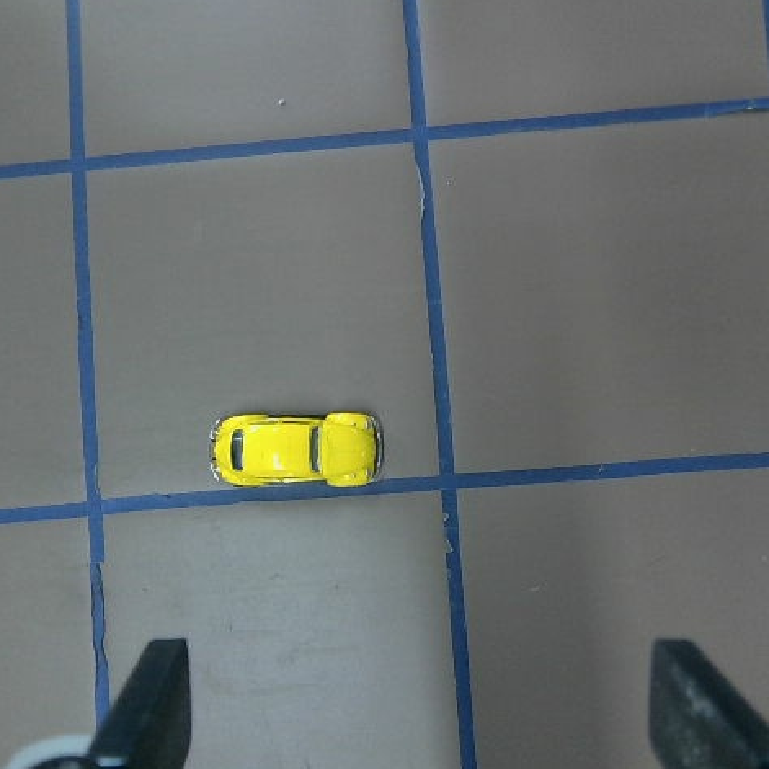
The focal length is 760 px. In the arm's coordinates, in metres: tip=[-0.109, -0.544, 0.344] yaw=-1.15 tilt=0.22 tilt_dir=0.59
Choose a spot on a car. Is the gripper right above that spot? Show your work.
Car: at (258, 449)
Spot straight below the gripper: (400, 525)
Error right in the picture ≈ -0.088 m
Error up in the picture ≈ 0.051 m
Picture right, in the arm's axes = (cos(yaw), sin(yaw)) = (cos(-1.15), sin(-1.15)) = (0.408, -0.913)
Picture up, in the arm's axes = (-sin(yaw), cos(yaw)) = (0.913, 0.408)
Move = error right × picture right + error up × picture up = -0.088 × (0.408, -0.913) + 0.051 × (0.913, 0.408) = (0.011, 0.101) m
Target = tip + move = (-0.109, -0.544) + (0.011, 0.101) = (-0.098, -0.443) m
Length of the move = √(0.011² + 0.101²) = 0.102 m
Lined up (within 0.02 m)? 0.102 ≥ 0.02, so no
